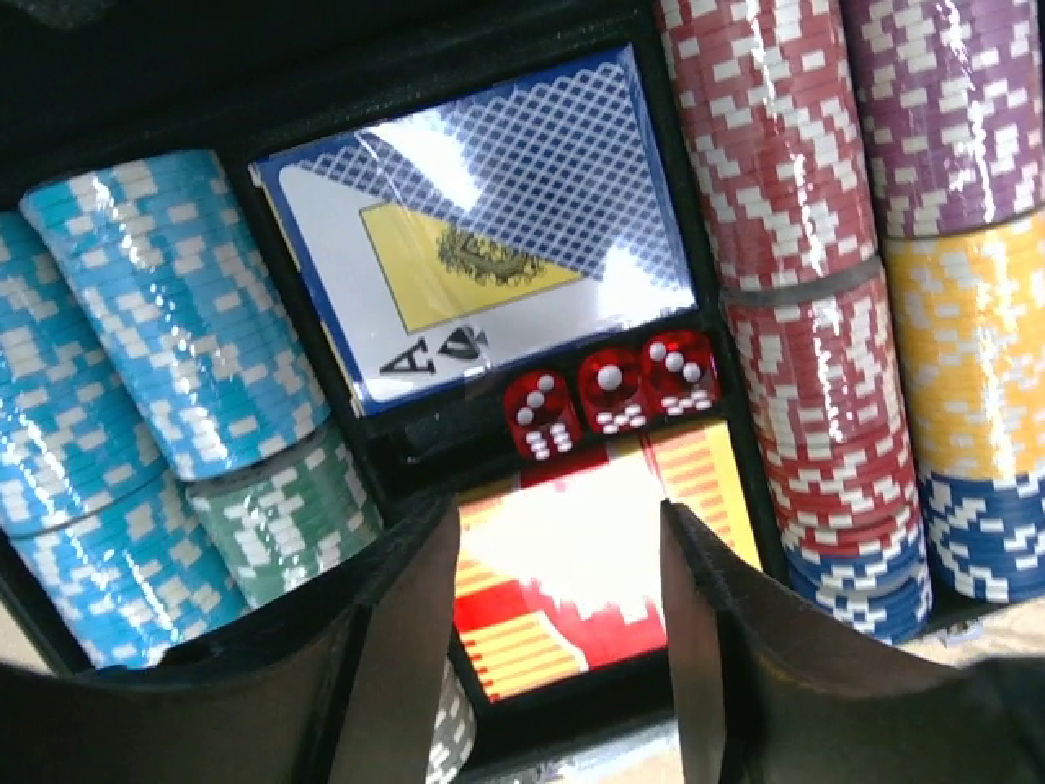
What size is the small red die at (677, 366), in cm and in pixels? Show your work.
Actual span ≈ 2.2 cm
Opposite edges: (672, 332), (685, 412)
Apparent span = √((685 − 672)² + (412 − 332)²) = 81 px
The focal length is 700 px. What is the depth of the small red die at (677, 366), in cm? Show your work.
Distance = focal length × actual span / apparent span = 700 × 2.2 / 81 = 19.0 cm
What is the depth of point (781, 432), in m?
0.18
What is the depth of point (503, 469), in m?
0.19
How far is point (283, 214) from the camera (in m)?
0.16
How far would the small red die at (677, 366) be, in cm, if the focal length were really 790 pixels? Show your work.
Distance = focal length × actual span / apparent span = 790 × 2.2 / 81 = 21.5 cm
